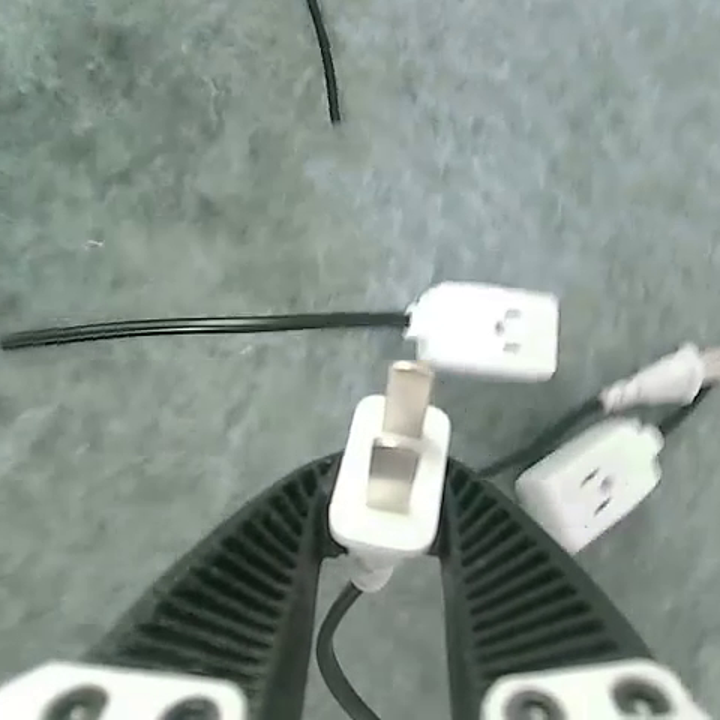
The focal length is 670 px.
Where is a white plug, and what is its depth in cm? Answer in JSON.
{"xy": [588, 483], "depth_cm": 24.9}
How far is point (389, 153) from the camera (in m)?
0.255
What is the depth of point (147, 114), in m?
0.229
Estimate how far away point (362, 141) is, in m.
0.252
